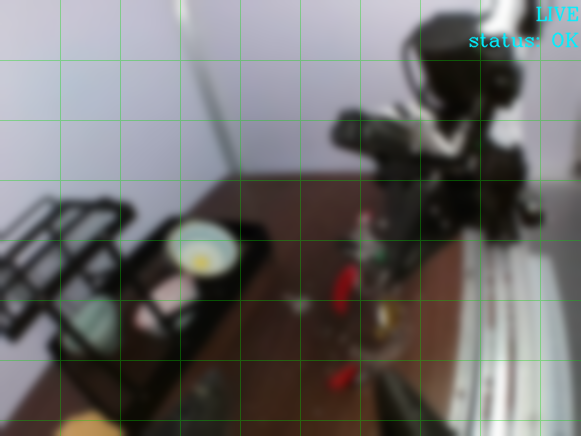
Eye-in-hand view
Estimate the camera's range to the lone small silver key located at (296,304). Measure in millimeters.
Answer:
469 millimetres
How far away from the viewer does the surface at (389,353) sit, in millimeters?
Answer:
361 millimetres
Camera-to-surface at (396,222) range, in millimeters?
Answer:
234 millimetres
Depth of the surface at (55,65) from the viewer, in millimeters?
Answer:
444 millimetres
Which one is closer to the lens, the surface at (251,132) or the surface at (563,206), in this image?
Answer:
the surface at (563,206)
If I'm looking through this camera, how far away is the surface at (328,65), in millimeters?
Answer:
682 millimetres
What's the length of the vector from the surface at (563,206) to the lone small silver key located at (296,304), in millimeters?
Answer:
578 millimetres
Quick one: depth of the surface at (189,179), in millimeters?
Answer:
845 millimetres
